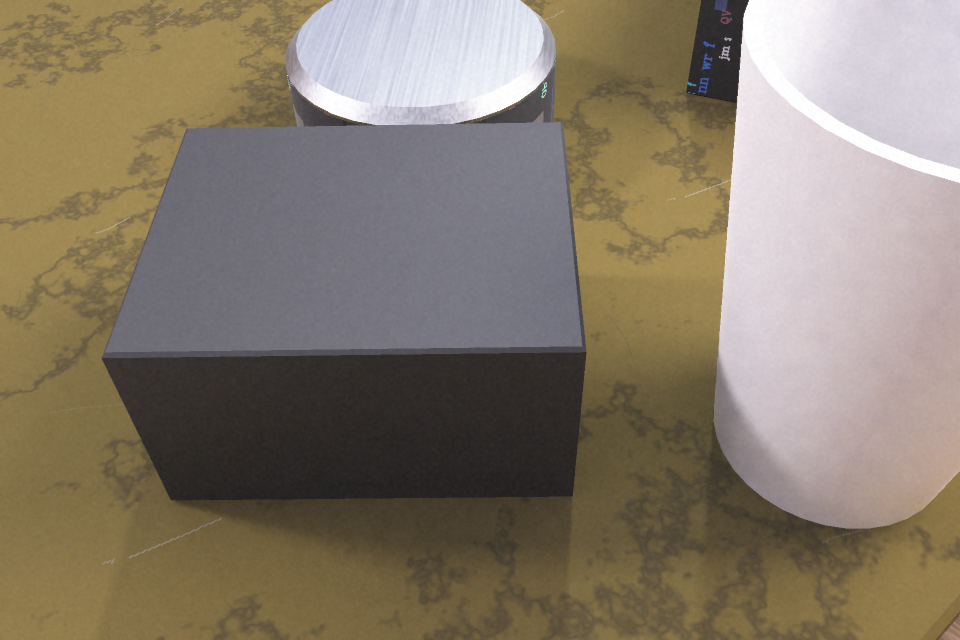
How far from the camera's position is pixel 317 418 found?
19.2 cm

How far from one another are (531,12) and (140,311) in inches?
6.72

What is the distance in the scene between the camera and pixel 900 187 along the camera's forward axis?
0.132 meters

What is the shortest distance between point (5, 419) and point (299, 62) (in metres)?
0.130

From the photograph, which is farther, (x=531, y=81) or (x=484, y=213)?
(x=531, y=81)

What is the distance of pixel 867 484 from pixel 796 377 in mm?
34

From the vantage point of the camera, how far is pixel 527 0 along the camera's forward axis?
0.374 meters

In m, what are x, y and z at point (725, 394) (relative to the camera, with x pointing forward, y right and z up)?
(0.209, 0.055, -0.017)

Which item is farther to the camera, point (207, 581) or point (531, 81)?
point (531, 81)

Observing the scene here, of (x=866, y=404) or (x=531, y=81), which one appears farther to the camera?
(x=531, y=81)

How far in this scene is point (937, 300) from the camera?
0.473 ft

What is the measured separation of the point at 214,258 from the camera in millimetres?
196

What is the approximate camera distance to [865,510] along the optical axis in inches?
7.88

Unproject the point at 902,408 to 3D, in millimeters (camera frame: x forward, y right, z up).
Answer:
(168, 76, -16)

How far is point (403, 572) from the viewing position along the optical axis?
203 mm

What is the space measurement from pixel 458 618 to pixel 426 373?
0.178ft

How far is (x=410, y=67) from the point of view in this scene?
277 millimetres
